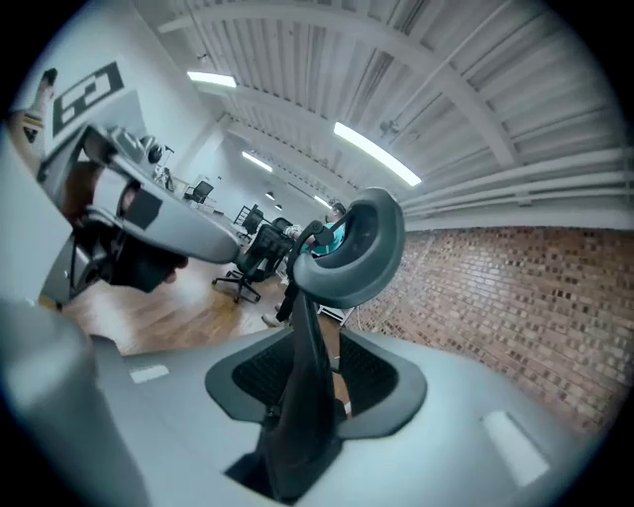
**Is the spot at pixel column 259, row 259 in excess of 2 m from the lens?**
nope

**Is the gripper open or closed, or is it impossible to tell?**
It is impossible to tell for certain from this view whether the gripper is open or closed.

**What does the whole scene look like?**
It is a wide, round fisheye view of an indoor workspace with a brick wall on the right and a white ribbed ceiling with strip lights. A dark office chair stands on a wooden floor in the background. Grey and black mechanical parts fill much of the foreground.

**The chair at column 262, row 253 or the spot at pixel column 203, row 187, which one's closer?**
the chair at column 262, row 253

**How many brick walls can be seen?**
One

